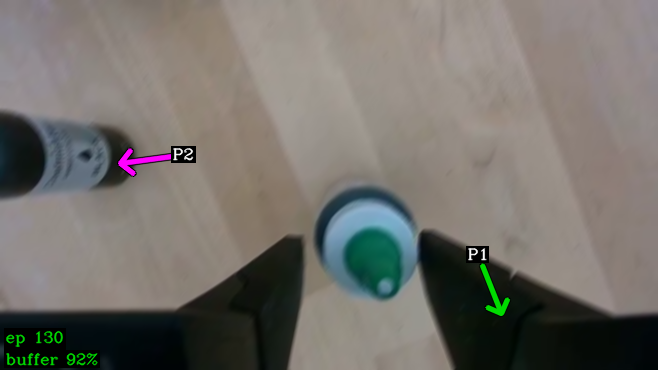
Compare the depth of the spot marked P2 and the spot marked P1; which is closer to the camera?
spot marked P1

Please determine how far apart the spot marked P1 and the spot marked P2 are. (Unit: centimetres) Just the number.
18.9

